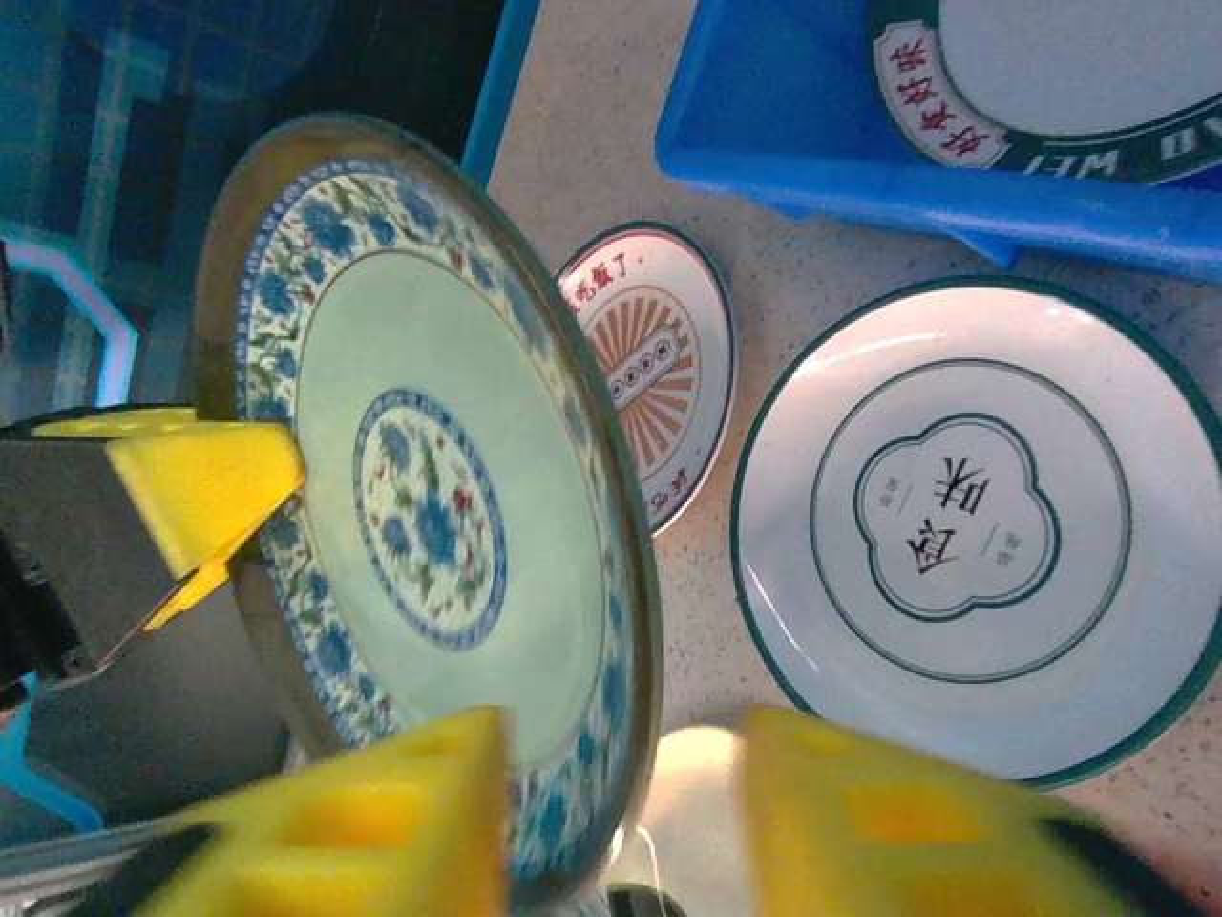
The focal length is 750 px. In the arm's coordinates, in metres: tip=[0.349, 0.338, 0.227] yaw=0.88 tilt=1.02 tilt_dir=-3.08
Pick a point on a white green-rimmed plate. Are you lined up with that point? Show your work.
White green-rimmed plate: at (978, 507)
Spot straight below the gripper: (1117, 670)
Gap right in the image ≈ -0.037 m
Gap up in the image ≈ 0.055 m
Image right, in the arm's axes = (cos(yaw), sin(yaw)) = (cos(0.88), sin(0.88)) = (0.637, 0.771)
Image up, in the arm's axes = (-sin(yaw), cos(yaw)) = (-0.771, 0.637)
Move = gap right × image right + gap up × image up = -0.037 × (0.637, 0.771) + 0.055 × (-0.771, 0.637) = (-0.066, 0.007) m
Goal = tip + move = (0.349, 0.338) + (-0.066, 0.007) = (0.283, 0.345) m
Length of the move = √((-0.066)² + 0.007²) = 0.066 m
Lined up (within 0.02 m)? 0.066 ≥ 0.02, so no
